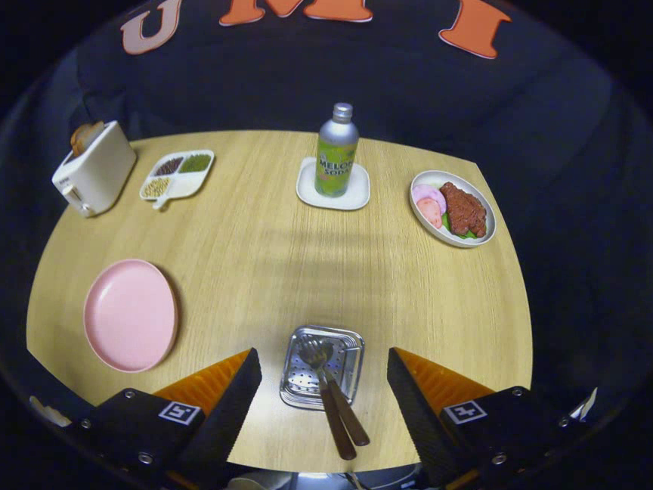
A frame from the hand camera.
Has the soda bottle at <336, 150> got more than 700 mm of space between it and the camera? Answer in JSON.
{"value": false}
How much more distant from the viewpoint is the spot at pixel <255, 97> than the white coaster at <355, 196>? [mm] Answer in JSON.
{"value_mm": 100}
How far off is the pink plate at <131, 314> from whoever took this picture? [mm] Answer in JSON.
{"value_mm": 288}
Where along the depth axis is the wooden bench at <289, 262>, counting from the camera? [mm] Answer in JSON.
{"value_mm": 374}
